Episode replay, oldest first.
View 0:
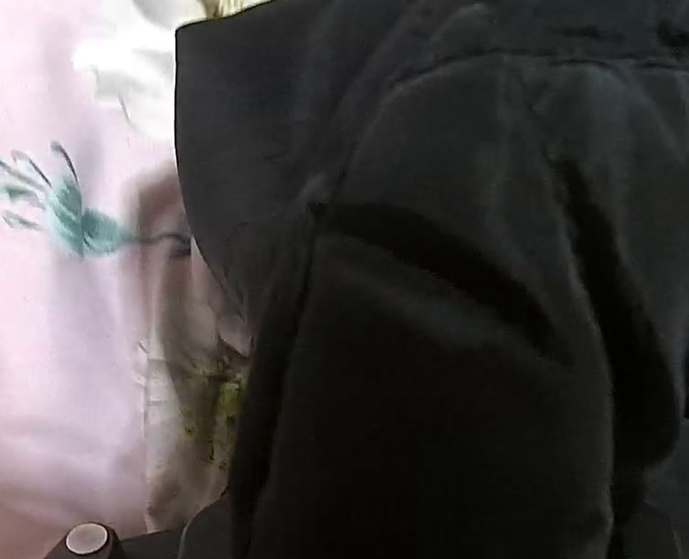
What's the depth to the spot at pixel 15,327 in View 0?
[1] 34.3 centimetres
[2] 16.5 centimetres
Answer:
2
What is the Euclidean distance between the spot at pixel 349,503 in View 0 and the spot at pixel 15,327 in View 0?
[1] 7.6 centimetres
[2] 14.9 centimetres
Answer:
2
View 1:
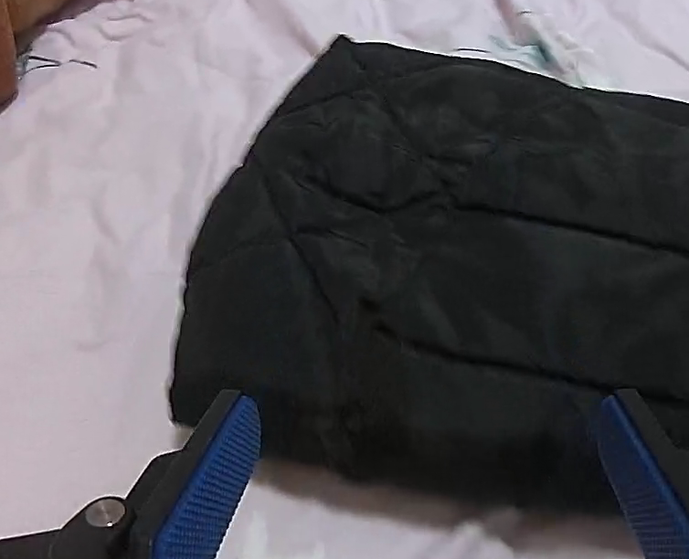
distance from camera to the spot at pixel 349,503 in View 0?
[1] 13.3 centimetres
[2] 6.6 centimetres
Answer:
2
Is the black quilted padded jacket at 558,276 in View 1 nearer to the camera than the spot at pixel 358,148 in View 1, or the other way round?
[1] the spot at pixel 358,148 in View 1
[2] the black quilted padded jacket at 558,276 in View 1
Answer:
2
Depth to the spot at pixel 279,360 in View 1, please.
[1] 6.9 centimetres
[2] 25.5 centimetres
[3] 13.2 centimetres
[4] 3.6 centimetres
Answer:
2
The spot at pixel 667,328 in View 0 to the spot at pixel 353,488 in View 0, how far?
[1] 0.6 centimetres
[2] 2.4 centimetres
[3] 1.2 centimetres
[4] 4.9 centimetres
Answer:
4
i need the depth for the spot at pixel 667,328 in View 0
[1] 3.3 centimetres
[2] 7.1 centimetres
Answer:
2
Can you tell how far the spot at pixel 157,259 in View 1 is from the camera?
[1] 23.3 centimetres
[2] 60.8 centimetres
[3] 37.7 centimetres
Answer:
3
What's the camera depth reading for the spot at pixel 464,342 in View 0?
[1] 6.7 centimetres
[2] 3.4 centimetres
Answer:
1
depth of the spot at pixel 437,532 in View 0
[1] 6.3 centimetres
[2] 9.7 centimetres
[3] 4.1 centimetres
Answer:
1
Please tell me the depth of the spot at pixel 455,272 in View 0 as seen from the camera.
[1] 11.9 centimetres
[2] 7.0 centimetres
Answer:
2
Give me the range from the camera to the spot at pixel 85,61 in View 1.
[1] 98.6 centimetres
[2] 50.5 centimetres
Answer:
2
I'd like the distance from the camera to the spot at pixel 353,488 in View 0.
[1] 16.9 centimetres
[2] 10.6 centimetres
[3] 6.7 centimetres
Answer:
3
